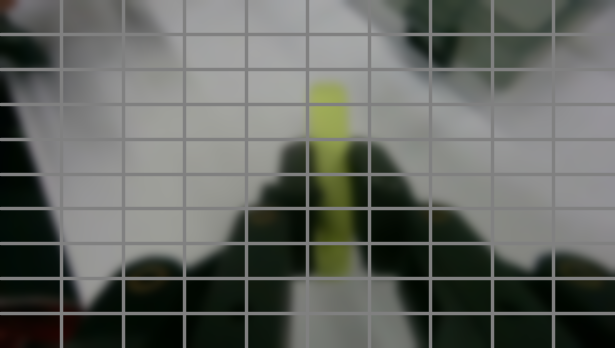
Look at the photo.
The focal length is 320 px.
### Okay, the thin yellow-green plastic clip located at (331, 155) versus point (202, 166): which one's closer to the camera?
thin yellow-green plastic clip located at (331, 155)

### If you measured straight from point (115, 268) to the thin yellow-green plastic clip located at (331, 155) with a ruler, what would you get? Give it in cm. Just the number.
16.5

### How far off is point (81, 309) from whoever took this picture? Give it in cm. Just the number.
18.9

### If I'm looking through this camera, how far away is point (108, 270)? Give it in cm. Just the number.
18.6

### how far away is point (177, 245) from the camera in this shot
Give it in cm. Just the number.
17.5

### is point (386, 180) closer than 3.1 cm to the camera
no

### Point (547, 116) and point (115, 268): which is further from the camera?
point (115, 268)

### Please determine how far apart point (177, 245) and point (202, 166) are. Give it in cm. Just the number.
4.7

